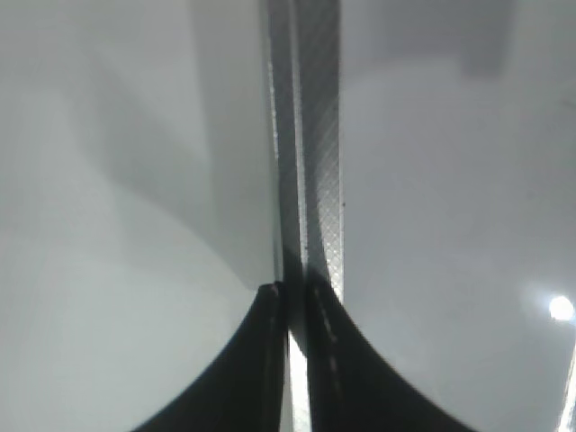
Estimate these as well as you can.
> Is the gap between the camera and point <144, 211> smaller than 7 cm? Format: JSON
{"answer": false}
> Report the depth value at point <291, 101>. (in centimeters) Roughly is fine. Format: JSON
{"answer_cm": 11}
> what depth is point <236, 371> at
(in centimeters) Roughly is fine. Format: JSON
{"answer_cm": 8}
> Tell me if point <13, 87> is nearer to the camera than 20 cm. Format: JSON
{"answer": true}
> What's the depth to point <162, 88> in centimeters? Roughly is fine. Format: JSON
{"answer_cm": 11}
